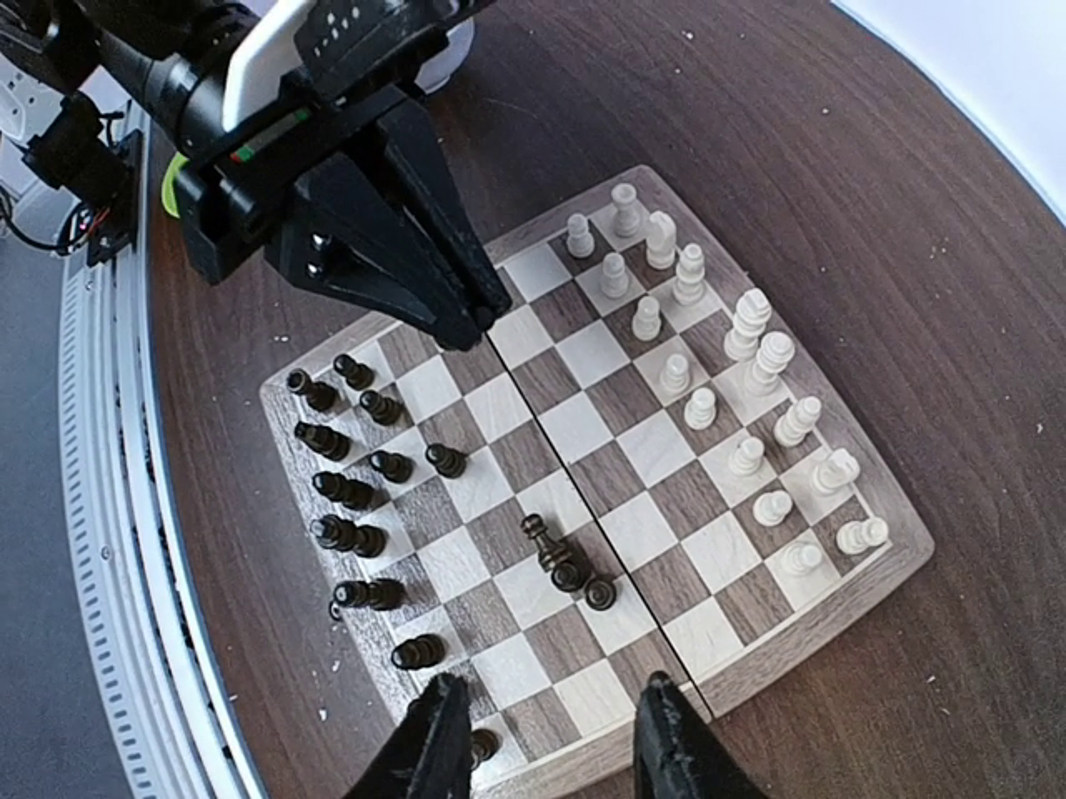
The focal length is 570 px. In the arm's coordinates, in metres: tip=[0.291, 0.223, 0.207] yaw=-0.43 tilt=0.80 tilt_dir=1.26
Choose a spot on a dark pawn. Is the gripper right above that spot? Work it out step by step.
Dark pawn: at (320, 395)
Where the gripper would land: (594, 642)
Error right in the image ≈ -0.150 m
Error up in the image ≈ 0.130 m
Image right, in the arm's axes = (cos(yaw), sin(yaw)) = (cos(-0.43), sin(-0.43)) = (0.909, -0.417)
Image up, in the arm's axes = (-sin(yaw), cos(yaw)) = (0.417, 0.909)
Move = error right × image right + error up × image up = -0.150 × (0.909, -0.417) + 0.130 × (0.417, 0.909) = (-0.082, 0.181) m
Target = tip + move = (0.291, 0.223) + (-0.082, 0.181) = (0.209, 0.404) m
Length of the move = √((-0.082)² + 0.181²) = 0.199 m
Lined up (within 0.02 m)? 0.199 ≥ 0.02, so no
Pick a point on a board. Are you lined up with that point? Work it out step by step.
Board: at (557, 408)
Where the gripper would land: (594, 642)
Error right in the image ≈ -0.017 m
Error up in the image ≈ 0.118 m
Image right, in the arm's axes = (cos(yaw), sin(yaw)) = (cos(-0.43), sin(-0.43)) = (0.909, -0.417)
Image up, in the arm's axes = (-sin(yaw), cos(yaw)) = (0.417, 0.909)
Move = error right × image right + error up × image up = -0.017 × (0.909, -0.417) + 0.118 × (0.417, 0.909) = (0.034, 0.114) m
Target = tip + move = (0.291, 0.223) + (0.034, 0.114) = (0.325, 0.337) m
Length of the move = √(0.034² + 0.114²) = 0.119 m
Lined up (within 0.02 m)? 0.119 ≥ 0.02, so no
